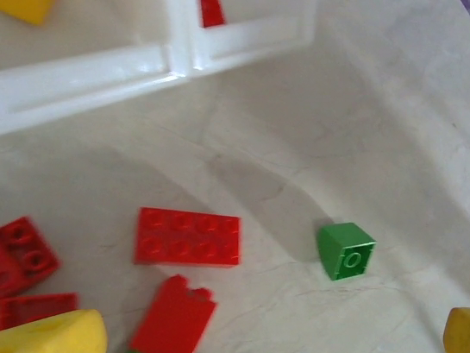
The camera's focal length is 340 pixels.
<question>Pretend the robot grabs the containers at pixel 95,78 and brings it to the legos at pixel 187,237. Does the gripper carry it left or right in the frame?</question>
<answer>right</answer>
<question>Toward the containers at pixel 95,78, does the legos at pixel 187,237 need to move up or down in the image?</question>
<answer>up</answer>
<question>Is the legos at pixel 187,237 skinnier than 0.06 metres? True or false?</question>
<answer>True.</answer>
